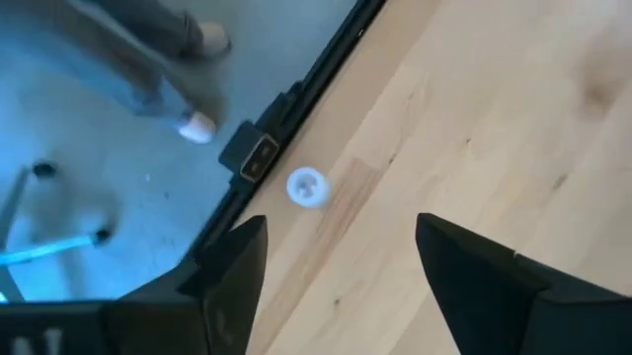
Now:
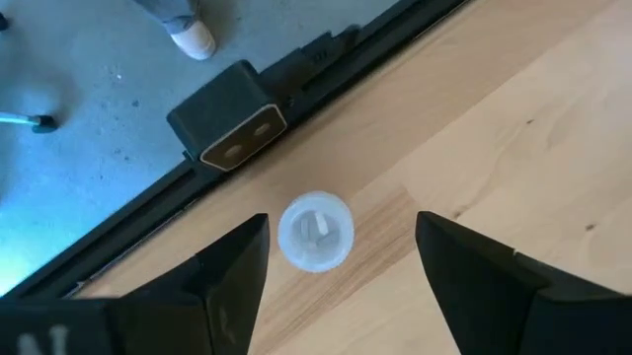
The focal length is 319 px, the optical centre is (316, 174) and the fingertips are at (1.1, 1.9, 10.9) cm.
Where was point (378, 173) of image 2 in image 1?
[338, 155]
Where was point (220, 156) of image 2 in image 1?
[250, 170]
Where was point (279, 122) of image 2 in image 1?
[273, 146]
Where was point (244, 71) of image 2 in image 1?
[248, 126]
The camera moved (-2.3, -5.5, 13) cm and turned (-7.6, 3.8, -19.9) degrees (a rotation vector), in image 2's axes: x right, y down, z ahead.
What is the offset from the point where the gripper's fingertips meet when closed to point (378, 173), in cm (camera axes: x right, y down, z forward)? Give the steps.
Match in image 1: (338, 155)
Lens distortion: small
With the camera's turn undone = (338, 155) rotated by (7.6, -3.8, 19.9) degrees = (330, 118)
Parallax in y = 118 - 173 = -55 px
Pixels from centre = 118 - 174 = -56 px
Depth = (focal length * move down - pixels from centre * move ahead) / parallax = (319 * (-5.5) - (-56) * 13) / (-55) = (-1754.5 - (-728)) / (-55) = -1026.5 / (-55) = 18.7 cm
Right of the camera = (x - centre x) * depth / focal length = (378 - 316) * 18.7 / 319 = 3.6 cm
Down from the camera = (y - centre y) * depth / focal length = (173 - 174) * 18.7 / 319 = -0.1 cm
From the fingertips = (right, down, depth) - fingertips = (3.6, -0.1, 18.7) - (1.1, 1.9, 10.9) = (2.5, -2.0, 7.8) cm
Between the fingers? no
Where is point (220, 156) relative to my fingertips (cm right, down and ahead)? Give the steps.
Match in image 1: (250, 170)
Lens distortion: small
With the camera's turn undone = (250, 170) rotated by (7.6, -3.8, 19.9) degrees = (240, 101)
Parallax in y = 101 - 156 = -55 px
Pixels from centre = 101 - 174 = -73 px
Depth = (focal length * move down - pixels from centre * move ahead) / parallax = (319 * (-5.5) - (-73) * 13) / (-55) = (-1754.5 - (-949)) / (-55) = -805.5 / (-55) = 14.6 cm
Right of the camera = (x - centre x) * depth / focal length = (220 - 316) * 14.6 / 319 = -4.4 cm
Down from the camera = (y - centre y) * depth / focal length = (156 - 174) * 14.6 / 319 = -0.8 cm
From the fingertips = (right, down, depth) - fingertips = (-4.4, -0.8, 14.6) - (1.1, 1.9, 10.9) = (-5.5, -2.7, 3.7) cm
Between the fingers? no
